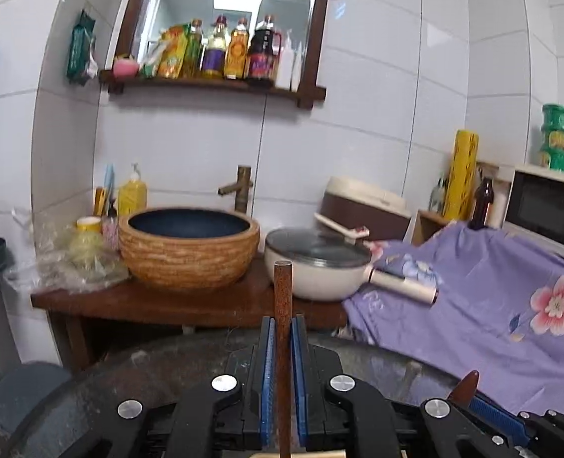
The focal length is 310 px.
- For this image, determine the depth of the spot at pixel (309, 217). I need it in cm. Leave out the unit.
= 113.5
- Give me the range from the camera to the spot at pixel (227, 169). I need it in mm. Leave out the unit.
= 1031
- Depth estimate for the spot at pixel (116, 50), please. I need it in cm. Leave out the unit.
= 81.2
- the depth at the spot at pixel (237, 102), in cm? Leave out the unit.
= 97.8
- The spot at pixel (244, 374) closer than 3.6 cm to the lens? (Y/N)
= N
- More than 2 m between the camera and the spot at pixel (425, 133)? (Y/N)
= N
